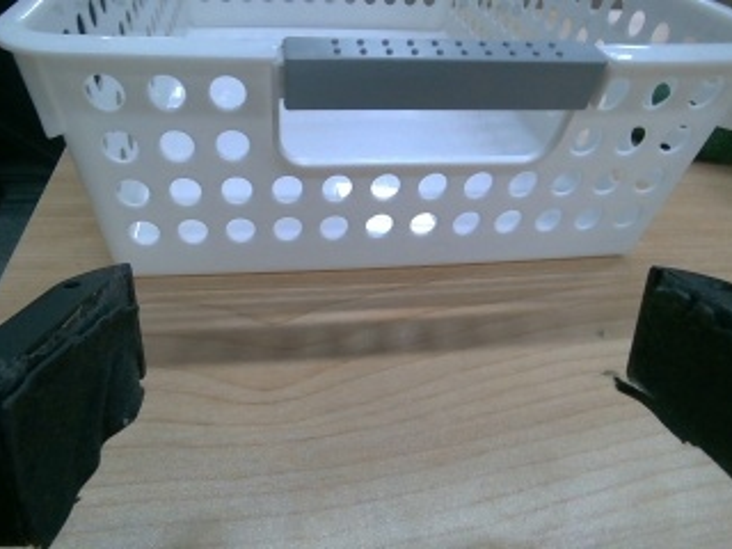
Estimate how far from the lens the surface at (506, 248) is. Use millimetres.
189 millimetres

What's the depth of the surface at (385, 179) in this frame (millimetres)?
166 millimetres

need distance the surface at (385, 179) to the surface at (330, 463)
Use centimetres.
9.0 centimetres

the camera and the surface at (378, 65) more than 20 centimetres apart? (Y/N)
N

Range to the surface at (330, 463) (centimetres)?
12.6 centimetres

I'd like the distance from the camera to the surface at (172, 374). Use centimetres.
13.9 centimetres

